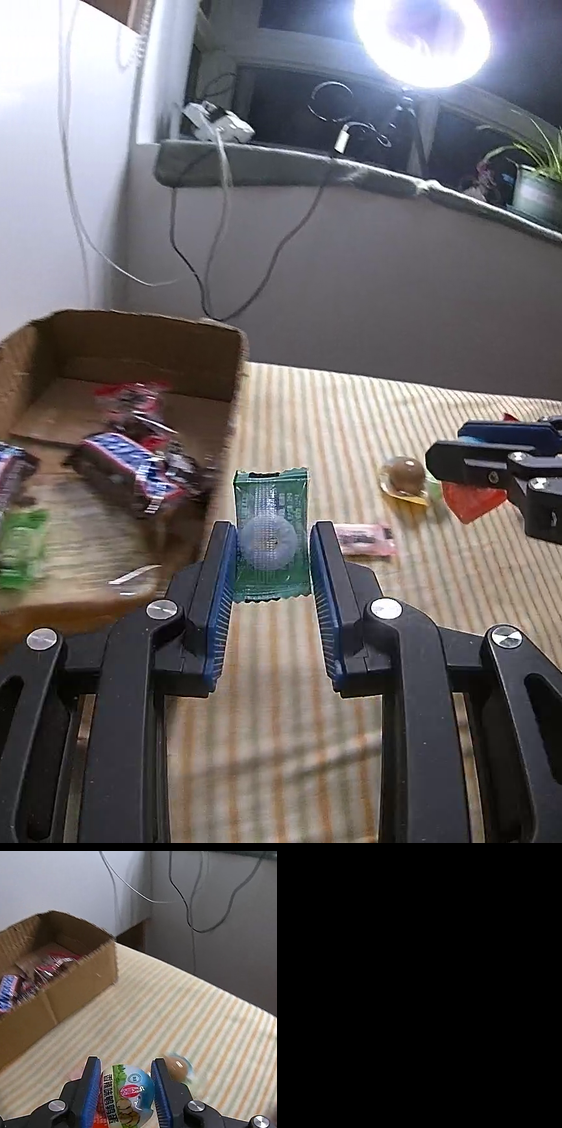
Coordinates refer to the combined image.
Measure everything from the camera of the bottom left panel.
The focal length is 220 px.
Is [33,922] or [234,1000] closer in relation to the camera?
[234,1000]

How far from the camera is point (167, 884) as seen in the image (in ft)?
1.918

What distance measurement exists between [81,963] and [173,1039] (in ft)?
0.393

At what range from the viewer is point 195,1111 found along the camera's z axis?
0.238ft

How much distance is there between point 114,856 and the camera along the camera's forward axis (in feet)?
1.535

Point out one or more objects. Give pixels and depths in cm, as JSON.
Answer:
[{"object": "egg-shaped sweet", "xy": [177, 1065], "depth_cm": 18.6}, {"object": "round snack pack", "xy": [127, 1098], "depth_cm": 9.8}, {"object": "bed", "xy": [247, 1033], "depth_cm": 22.2}]

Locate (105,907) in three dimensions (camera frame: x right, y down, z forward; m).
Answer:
(-0.082, -0.210, 0.528)

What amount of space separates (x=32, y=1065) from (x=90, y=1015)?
0.086 metres

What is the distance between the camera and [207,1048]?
8.34 inches

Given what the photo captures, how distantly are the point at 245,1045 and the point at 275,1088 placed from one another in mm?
59

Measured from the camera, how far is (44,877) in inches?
14.13

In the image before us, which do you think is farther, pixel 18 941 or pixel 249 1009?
pixel 18 941

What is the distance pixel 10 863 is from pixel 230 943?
0.555m

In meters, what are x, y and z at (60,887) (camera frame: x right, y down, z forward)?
(-0.156, -0.213, 0.398)

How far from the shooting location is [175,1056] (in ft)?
0.640

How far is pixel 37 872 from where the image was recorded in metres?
0.341

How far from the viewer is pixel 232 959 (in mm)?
590

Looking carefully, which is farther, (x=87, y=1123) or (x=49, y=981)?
(x=49, y=981)
